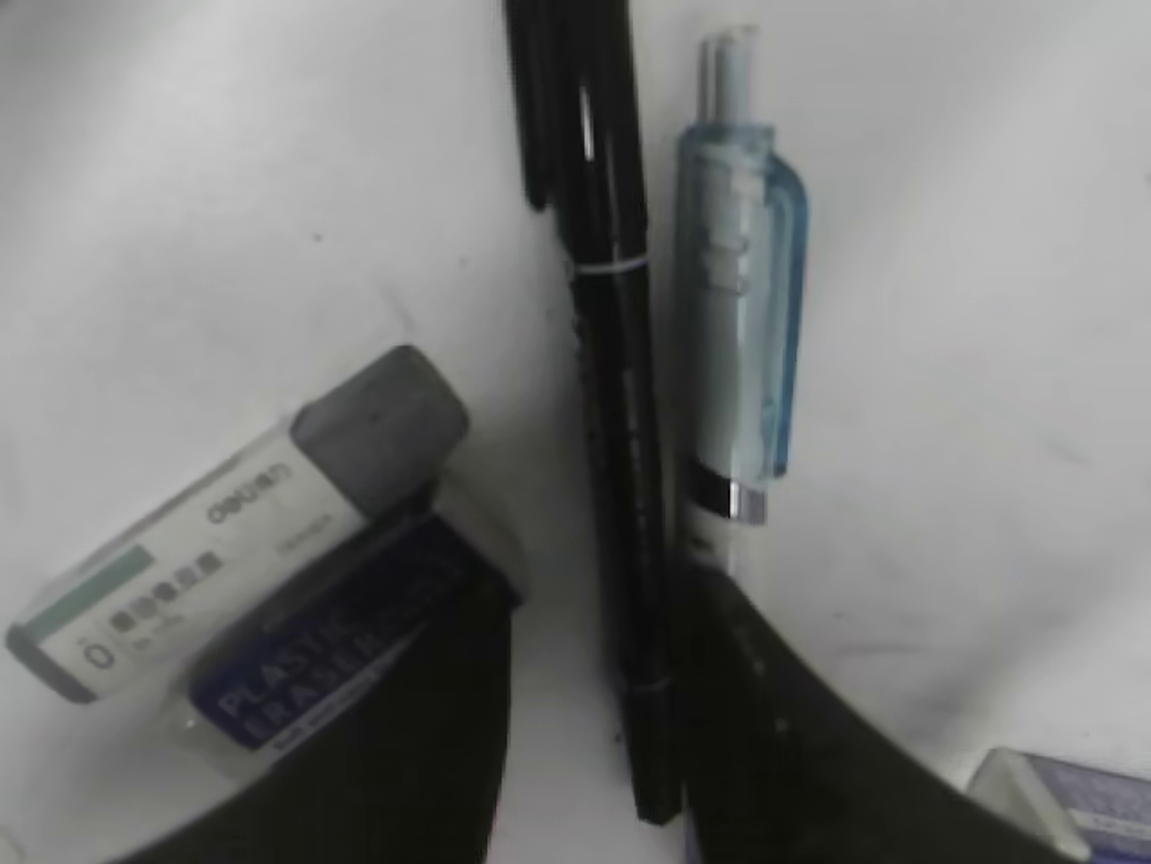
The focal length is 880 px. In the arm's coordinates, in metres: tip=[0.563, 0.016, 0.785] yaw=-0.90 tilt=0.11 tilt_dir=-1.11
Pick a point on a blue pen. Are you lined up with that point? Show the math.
Blue pen: pixel (738, 344)
Spot straight below the gripper: (586, 608)
Gap right in the picture: about 0.019 m
Gap up in the picture: about 0.041 m
Picture right, in the arm's axes = (cos(yaw), sin(yaw)) = (cos(-0.90), sin(-0.90)) = (0.622, -0.783)
Picture up, in the arm's axes = (-sin(yaw), cos(yaw)) = (0.783, 0.622)
Move = gap right * picture right + gap up * picture up = 0.019 * (0.622, -0.783) + 0.041 * (0.783, 0.622) = (0.044, 0.011) m
New position = tip + move = (0.563, 0.016) + (0.044, 0.011) = (0.607, 0.027) m
Length of the move = sqrt(0.044^2 + 0.011^2) = 0.045 m
Lined up (within 0.02 m)? 0.045 >= 0.02, so no
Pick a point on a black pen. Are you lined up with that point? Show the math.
Black pen: pixel (612, 452)
Spot straight below the gripper: (586, 608)
Gap right in the picture: about 0.002 m
Gap up in the picture: about 0.029 m
Picture right, in the arm's axes = (cos(yaw), sin(yaw)) = (cos(-0.90), sin(-0.90)) = (0.622, -0.783)
Picture up, in the arm's axes = (-sin(yaw), cos(yaw)) = (0.783, 0.622)
Move = gap right * picture right + gap up * picture up = 0.002 * (0.622, -0.783) + 0.029 * (0.783, 0.622) = (0.024, 0.016) m
New position = tip + move = (0.563, 0.016) + (0.024, 0.016) = (0.587, 0.032) m
Length of the move = sqrt(0.024^2 + 0.016^2) = 0.029 m
Lined up (within 0.02 m)? 0.029 >= 0.02, so no
